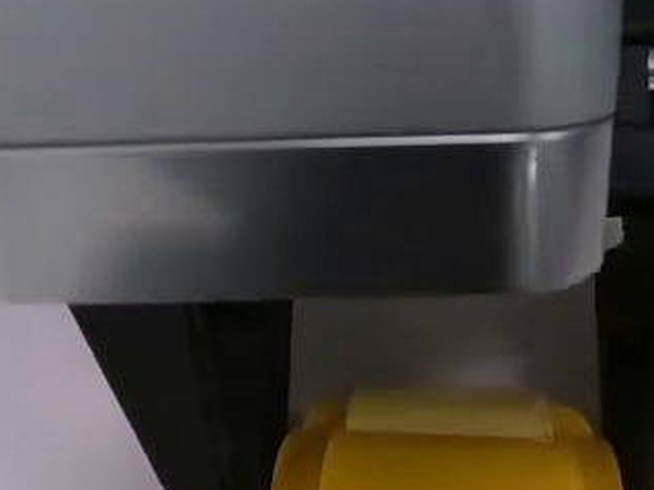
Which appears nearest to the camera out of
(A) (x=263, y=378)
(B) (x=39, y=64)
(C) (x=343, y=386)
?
(B) (x=39, y=64)

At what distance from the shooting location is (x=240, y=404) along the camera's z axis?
0.118 metres

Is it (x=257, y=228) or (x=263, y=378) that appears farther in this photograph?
(x=263, y=378)

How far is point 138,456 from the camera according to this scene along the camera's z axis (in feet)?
0.532

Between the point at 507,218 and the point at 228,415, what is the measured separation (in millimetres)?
64

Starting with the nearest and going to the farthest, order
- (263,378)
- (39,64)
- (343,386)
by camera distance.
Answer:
(39,64), (263,378), (343,386)

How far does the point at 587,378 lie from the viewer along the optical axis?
16.1 centimetres

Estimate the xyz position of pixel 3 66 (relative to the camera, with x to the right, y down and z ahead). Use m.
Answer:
(-0.024, -0.013, 0.064)

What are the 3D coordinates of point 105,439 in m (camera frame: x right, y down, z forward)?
(-0.045, 0.040, 0.165)

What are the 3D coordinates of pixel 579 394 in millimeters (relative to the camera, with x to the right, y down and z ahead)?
(52, 31, 159)

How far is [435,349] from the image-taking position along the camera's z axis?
0.168 meters

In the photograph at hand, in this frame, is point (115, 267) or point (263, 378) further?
point (263, 378)

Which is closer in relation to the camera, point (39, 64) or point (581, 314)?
point (39, 64)

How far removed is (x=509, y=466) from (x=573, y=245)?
1.65 inches

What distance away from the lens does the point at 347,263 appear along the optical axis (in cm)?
6.6

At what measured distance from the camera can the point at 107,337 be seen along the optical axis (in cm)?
10.7

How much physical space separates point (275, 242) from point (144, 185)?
0.037 ft

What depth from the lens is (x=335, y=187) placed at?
6.3 centimetres

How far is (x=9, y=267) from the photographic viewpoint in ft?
0.235

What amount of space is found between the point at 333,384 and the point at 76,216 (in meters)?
0.105

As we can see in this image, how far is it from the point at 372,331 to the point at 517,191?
0.113 meters

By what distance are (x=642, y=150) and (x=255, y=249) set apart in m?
0.053

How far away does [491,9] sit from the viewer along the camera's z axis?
0.186 feet
